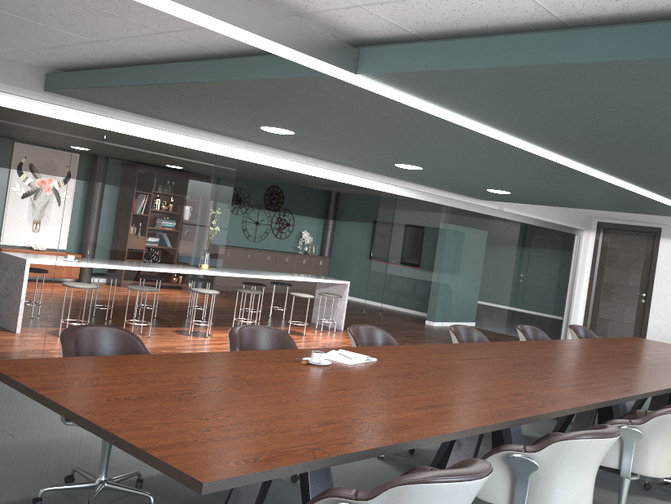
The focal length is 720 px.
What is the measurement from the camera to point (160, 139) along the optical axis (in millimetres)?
5815

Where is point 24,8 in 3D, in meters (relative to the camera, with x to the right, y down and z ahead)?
(-1.46, -1.14, 3.44)

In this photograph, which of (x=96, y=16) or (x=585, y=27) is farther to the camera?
(x=96, y=16)

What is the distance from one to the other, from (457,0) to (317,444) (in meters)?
1.52

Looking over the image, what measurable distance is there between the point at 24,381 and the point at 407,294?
6232 millimetres

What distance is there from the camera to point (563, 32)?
240 cm

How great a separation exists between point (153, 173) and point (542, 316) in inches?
282

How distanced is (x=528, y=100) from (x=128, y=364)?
200 cm

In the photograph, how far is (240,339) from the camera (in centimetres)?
407

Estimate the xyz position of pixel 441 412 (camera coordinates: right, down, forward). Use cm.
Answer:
(43, 64, 290)

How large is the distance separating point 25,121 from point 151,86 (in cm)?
141

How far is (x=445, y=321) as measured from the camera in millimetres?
9117

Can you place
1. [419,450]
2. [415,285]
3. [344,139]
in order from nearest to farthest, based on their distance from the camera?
[419,450] → [344,139] → [415,285]

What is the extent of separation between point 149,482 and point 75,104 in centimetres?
283

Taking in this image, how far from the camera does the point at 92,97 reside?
16.3 feet

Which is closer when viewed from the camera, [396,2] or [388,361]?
[396,2]

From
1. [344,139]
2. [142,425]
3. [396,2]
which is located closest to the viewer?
[142,425]

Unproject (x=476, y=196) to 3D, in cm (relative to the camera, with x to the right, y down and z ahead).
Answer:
(171, -67, 864)

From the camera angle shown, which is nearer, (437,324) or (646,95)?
(646,95)

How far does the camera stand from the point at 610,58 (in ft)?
7.49

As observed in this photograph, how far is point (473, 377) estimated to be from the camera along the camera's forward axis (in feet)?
12.5

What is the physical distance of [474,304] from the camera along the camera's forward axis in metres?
9.56

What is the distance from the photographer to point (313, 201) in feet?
50.5
